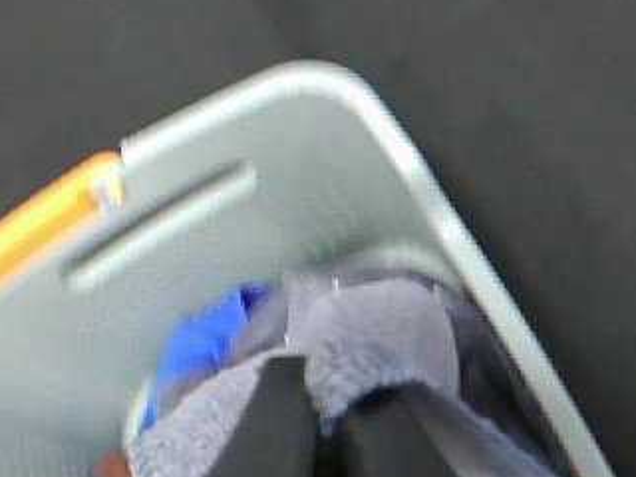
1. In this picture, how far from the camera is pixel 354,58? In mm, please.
From the viewpoint of this photo, pixel 354,58 is 660 millimetres away.
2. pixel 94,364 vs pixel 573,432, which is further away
Looking at pixel 94,364 and pixel 573,432, the one further back is pixel 94,364.
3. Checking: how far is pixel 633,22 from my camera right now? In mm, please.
From the look of it, pixel 633,22 is 599 millimetres from the camera.
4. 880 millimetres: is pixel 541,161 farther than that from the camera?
No
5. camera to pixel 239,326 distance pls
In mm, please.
Seen from the camera, pixel 239,326 lies at a depth of 559 millimetres.
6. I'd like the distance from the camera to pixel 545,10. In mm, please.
Pixel 545,10 appears at a camera distance of 622 millimetres.
